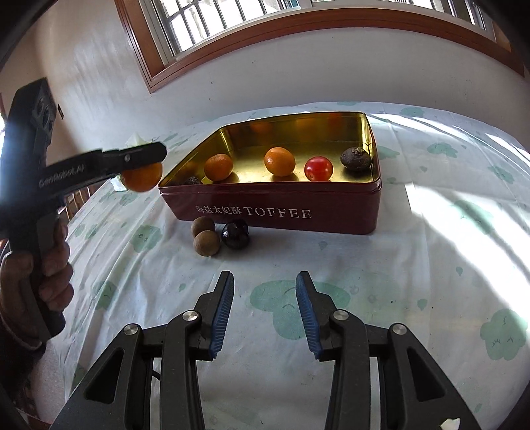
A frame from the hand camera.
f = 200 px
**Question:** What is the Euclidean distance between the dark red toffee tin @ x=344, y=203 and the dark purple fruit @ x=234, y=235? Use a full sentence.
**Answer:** The distance separating the dark red toffee tin @ x=344, y=203 and the dark purple fruit @ x=234, y=235 is roughly 9 cm.

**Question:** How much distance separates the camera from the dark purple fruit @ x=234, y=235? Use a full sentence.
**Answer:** From where the picture was taken, the dark purple fruit @ x=234, y=235 is about 17 cm away.

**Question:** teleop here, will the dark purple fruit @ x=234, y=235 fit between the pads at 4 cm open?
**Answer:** yes

